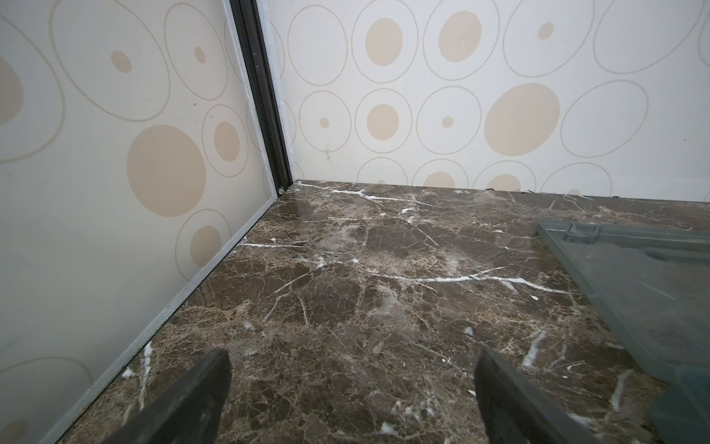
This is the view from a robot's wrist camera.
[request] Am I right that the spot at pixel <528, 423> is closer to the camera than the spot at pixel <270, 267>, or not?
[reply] yes
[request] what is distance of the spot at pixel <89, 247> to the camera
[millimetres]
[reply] 241 millimeters
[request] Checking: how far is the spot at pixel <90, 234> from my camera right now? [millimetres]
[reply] 241 millimeters
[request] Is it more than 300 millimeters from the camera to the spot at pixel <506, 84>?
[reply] yes
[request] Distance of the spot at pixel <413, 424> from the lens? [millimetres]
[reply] 174 millimeters
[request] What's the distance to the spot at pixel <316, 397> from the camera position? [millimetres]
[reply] 191 millimeters
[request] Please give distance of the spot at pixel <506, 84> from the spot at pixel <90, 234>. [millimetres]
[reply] 552 millimeters
